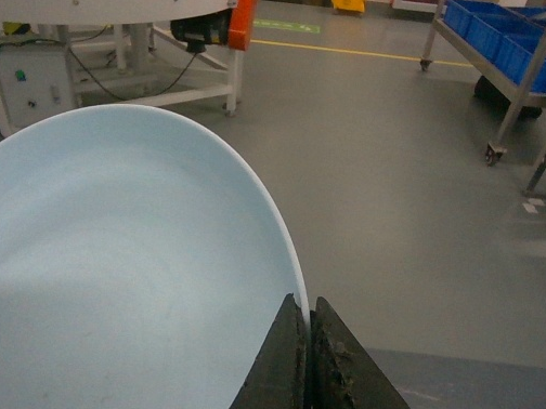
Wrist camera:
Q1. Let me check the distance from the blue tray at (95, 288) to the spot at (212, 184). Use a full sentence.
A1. The distance separating the blue tray at (95, 288) and the spot at (212, 184) is roughly 54 millimeters.

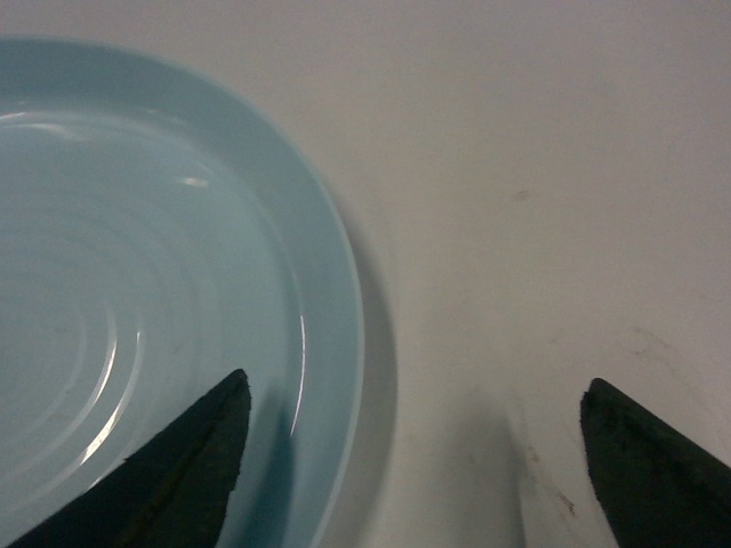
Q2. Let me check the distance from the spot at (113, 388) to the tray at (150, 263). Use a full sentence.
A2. The distance separating the spot at (113, 388) and the tray at (150, 263) is roughly 36 millimeters.

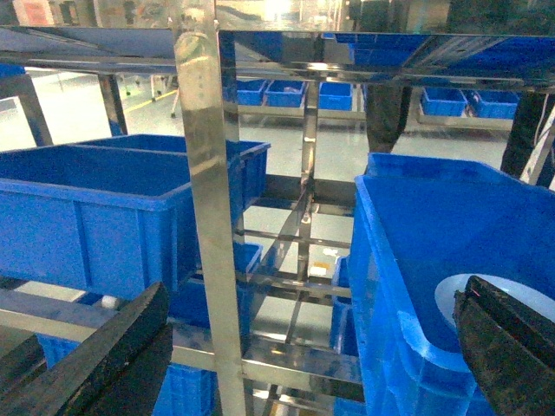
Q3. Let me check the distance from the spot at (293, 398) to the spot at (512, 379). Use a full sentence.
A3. The distance separating the spot at (293, 398) and the spot at (512, 379) is roughly 959 millimeters.

